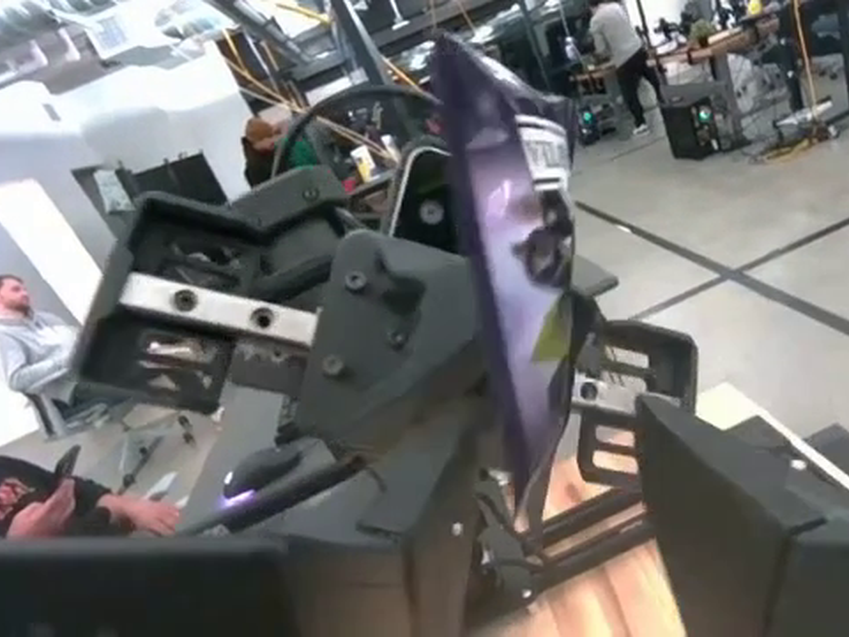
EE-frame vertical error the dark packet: Up: 5.3 centimetres
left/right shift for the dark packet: Left: 1.1 centimetres
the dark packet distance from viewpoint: 8.0 centimetres
